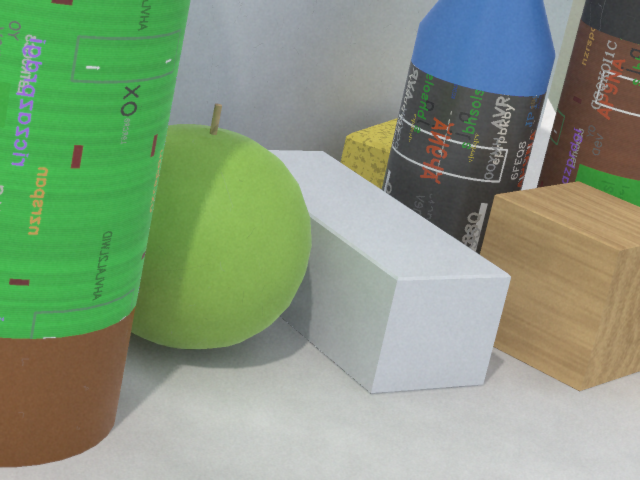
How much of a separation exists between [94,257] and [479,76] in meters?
0.225

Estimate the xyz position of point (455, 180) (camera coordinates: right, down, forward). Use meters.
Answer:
(0.053, -0.023, 0.634)

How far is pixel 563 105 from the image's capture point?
65.8 cm

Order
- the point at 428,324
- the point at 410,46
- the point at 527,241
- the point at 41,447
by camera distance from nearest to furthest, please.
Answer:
the point at 41,447 → the point at 428,324 → the point at 527,241 → the point at 410,46

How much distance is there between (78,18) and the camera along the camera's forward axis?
0.413 meters

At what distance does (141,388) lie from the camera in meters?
0.520

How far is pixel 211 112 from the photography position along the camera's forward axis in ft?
2.122

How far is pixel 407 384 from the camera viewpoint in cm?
55.8

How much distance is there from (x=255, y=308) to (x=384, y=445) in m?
0.061

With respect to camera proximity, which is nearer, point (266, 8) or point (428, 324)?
point (428, 324)

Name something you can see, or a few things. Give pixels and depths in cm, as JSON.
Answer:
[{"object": "block", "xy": [390, 286], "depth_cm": 54.1}]

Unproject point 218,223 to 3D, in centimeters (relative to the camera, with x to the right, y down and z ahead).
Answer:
(-3.2, -0.5, 51.6)

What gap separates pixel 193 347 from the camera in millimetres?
540

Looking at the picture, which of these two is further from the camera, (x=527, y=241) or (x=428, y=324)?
(x=527, y=241)

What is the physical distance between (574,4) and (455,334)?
11.408ft

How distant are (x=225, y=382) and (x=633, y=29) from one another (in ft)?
0.717

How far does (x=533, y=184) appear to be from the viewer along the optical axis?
0.840 metres

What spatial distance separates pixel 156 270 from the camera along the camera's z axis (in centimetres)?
51.7
